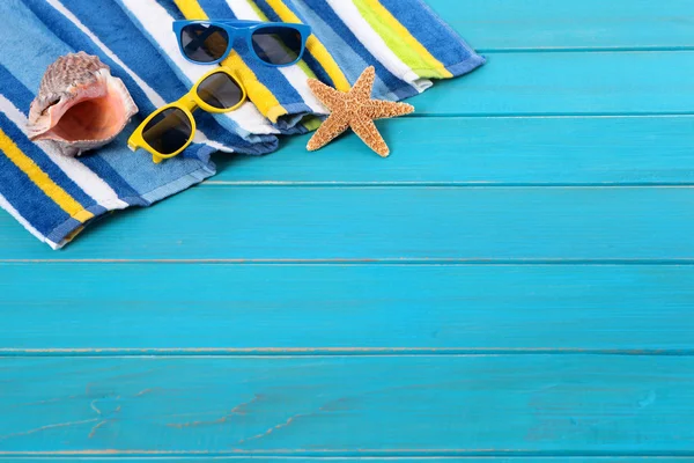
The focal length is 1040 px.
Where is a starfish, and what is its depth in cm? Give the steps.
Position in the image: (354, 112)
Edge pixels: (330, 115), (413, 111)
Apparent size = sqrt((413 - 330)^2 + (115 - 111)^2) = 83 px
Real size: about 8.7 cm
Distance from the camera = focal length * real size / apparent size = 1040 * 8.7 / 83 = 109.0 cm
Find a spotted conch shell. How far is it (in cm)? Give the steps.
Position in the image: (79, 105)
Edge pixels: (28, 133), (122, 81)
Apparent size = sqrt((122 - 28)^2 + (133 - 81)^2) = 107 px
Real size: about 10.9 cm
Distance from the camera = focal length * real size / apparent size = 1040 * 10.9 / 107 = 105.9 cm
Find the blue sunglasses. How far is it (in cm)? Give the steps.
Position in the image: (253, 32)
Edge pixels: (176, 36), (305, 42)
Apparent size = sqrt((305 - 176)^2 + (42 - 36)^2) = 129 px
Real size: about 14.1 cm
Distance from the camera = focal length * real size / apparent size = 1040 * 14.1 / 129 = 113.7 cm
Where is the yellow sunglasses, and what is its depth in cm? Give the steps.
Position in the image: (182, 118)
Edge pixels: (132, 149), (236, 79)
Apparent size = sqrt((236 - 132)^2 + (149 - 79)^2) = 125 px
Real size: about 13.0 cm
Distance from the camera = focal length * real size / apparent size = 1040 * 13.0 / 125 = 108.2 cm
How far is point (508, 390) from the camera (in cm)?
96.5
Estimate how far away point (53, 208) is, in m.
1.040
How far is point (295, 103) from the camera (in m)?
1.103
